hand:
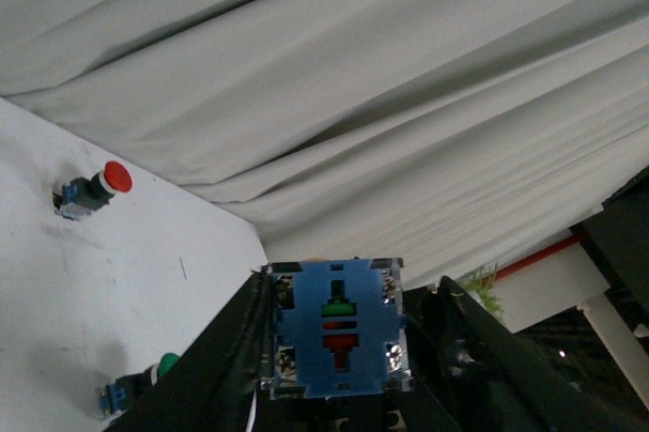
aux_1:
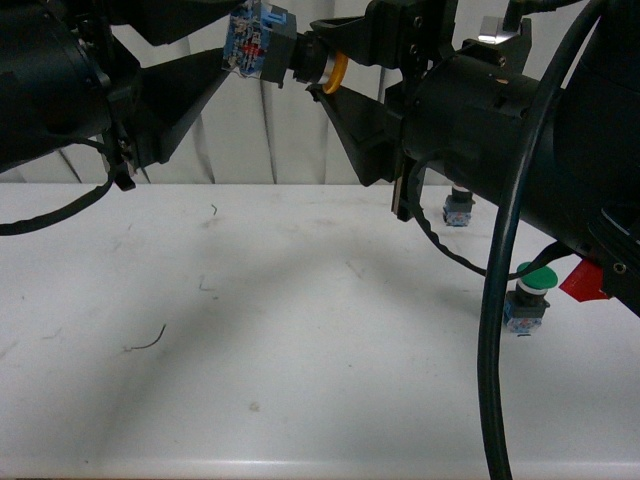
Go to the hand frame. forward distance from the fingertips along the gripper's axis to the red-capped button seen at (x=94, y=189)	30.8 centimetres.
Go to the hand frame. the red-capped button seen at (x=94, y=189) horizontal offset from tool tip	Left: 23.3 centimetres.
